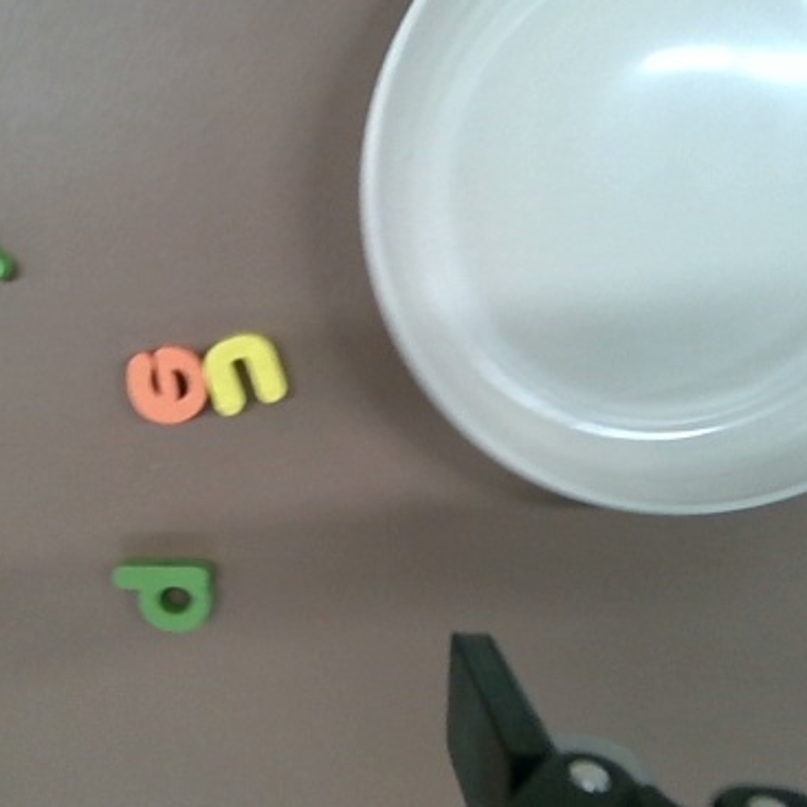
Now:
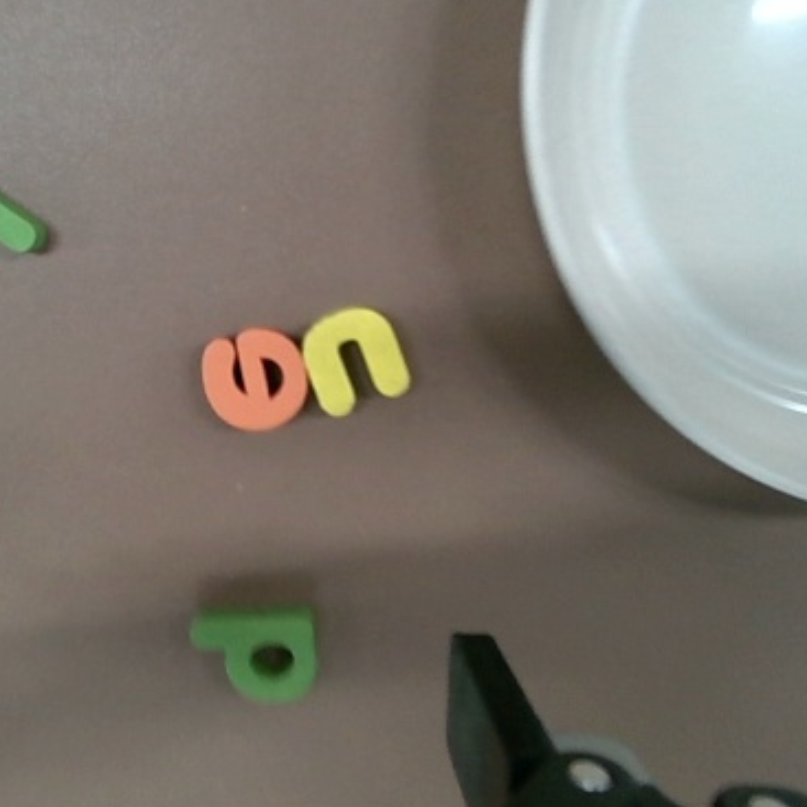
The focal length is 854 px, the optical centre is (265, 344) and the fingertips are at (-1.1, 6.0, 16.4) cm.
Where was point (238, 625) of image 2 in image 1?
[150, 572]
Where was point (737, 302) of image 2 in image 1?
[535, 344]
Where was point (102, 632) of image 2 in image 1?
[45, 573]
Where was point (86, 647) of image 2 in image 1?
[33, 584]
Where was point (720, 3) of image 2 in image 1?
[527, 114]
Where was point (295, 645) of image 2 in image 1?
[194, 588]
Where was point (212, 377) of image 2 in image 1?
[134, 381]
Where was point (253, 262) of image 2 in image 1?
[170, 296]
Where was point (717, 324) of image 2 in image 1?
[518, 361]
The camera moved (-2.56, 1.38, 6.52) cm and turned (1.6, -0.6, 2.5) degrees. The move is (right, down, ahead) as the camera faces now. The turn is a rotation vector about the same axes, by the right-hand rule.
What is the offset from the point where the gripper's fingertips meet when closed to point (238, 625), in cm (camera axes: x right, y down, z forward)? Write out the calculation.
Same point in image 1: (150, 572)
Lens distortion: small
Without the rotation = (150, 572) rotated by (-1.6, 0.6, -2.5) degrees = (169, 602)
Shift in x = 169 - 238 = -69 px
Pixels from centre = 169 - 265 = -96 px
Depth = (focal length * move right - pixels from centre * move ahead) / shift = (854 * (-2.56) - (-96) * 6.52) / (-69) = (-2186.24 - (-625.92)) / (-69) = -1560.32 / (-69) = 22.6 cm
Right of the camera = (x - centre x) * depth / focal length = (238 - 265) * 22.6 / 854 = -0.7 cm
Down from the camera = (y - centre y) * depth / focal length = (625 - 344) * 22.6 / 854 = 7.4 cm
From the fingertips = (right, down, depth) - fingertips = (-0.7, 7.4, 22.6) - (-1.1, 6.0, 16.4) = (0.4, 1.4, 6.2) cm
Would the fingertips close on that exact spot? no
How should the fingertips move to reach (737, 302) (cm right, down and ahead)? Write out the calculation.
Same point in image 1: (535, 344)
Lens distortion: small
Without the rotation = (535, 344) rotated by (-1.6, 0.6, -2.5) degrees = (545, 356)
Shift in x = 545 - 737 = -192 px
Pixels from centre = 545 - 265 = 280 px
Depth = (focal length * move right - pixels from centre * move ahead) / shift = (854 * (-2.56) - 280 * 6.52) / (-192) = (-2186.24 - 1825.6) / (-192) = -4011.84 / (-192) = 20.9 cm
Right of the camera ≈ 11.7 cm
Down from the camera ≈ -1.0 cm
From the fingertips = (right, down, depth) - fingertips = (11.7, -1.0, 20.9) - (-1.1, 6.0, 16.4) = (12.8, -7.0, 4.5) cm
Would the fingertips close on that exact spot? no
